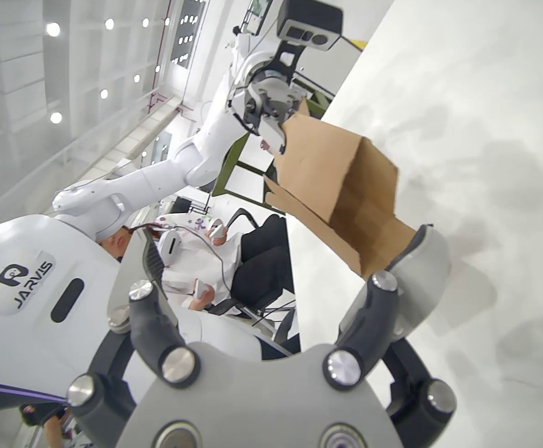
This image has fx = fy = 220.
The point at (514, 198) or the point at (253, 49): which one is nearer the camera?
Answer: The point at (514, 198)
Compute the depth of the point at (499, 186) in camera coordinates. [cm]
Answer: 19.7 cm
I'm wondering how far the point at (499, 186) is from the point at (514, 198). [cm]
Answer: 2.0 cm
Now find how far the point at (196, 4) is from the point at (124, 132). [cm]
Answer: 372.2 cm
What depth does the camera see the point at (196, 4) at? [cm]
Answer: 492.3 cm
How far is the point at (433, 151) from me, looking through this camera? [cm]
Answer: 27.4 cm
